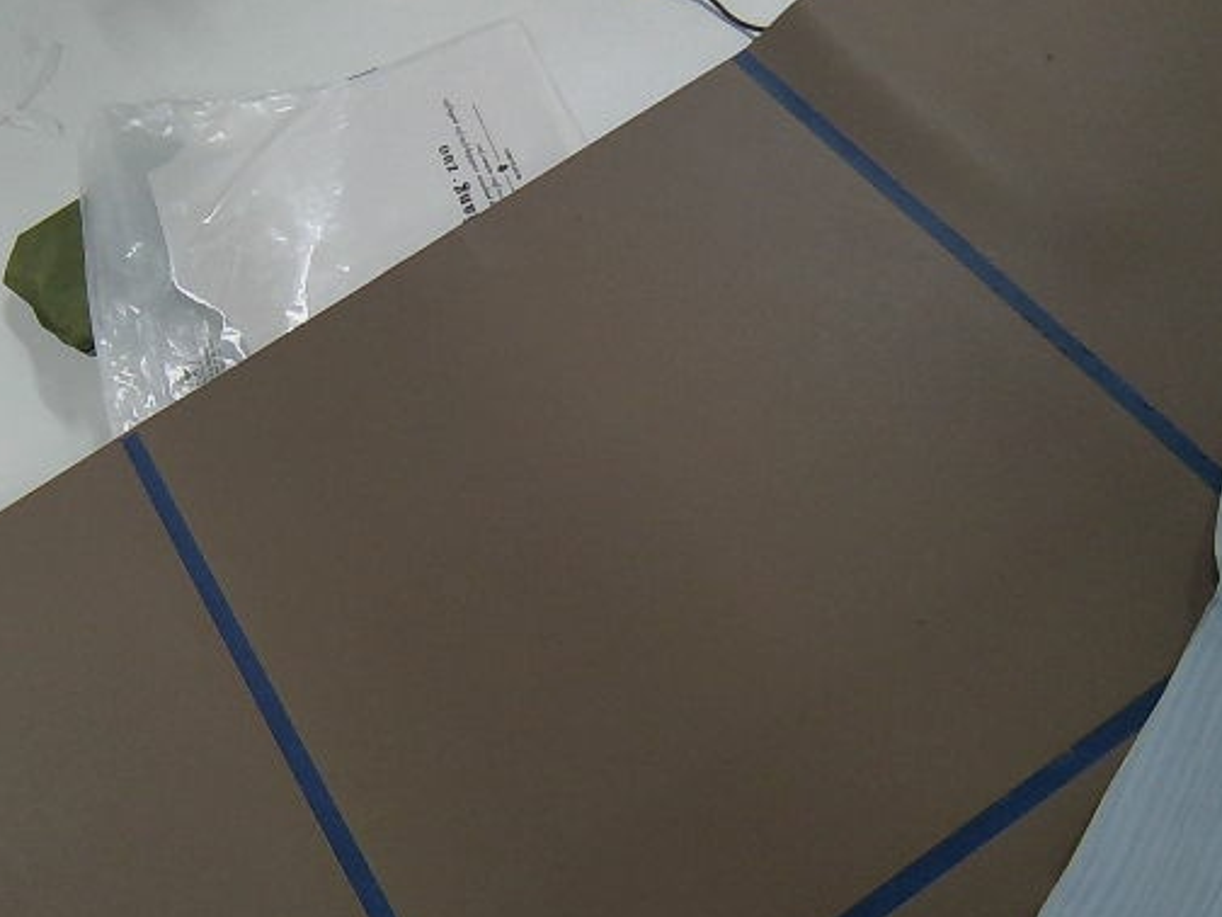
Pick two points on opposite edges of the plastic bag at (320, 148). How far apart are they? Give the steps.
Actual span ≈ 36.0 cm
Endpoints: (87, 287), (521, 29)
Apparent span = √((521 − 87)² + (287 − 29)²) = 505 px
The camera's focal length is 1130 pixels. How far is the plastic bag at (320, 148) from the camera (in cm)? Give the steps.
Depth = focal length × actual span / apparent span = 1130 × 36.0 / 505 = 80.6 cm
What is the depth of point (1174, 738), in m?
0.448
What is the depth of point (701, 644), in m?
0.497
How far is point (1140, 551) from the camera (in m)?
0.482
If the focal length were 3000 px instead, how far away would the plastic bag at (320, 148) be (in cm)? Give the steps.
Depth = focal length × actual span / apparent span = 3000 × 36.0 / 505 = 213.9 cm
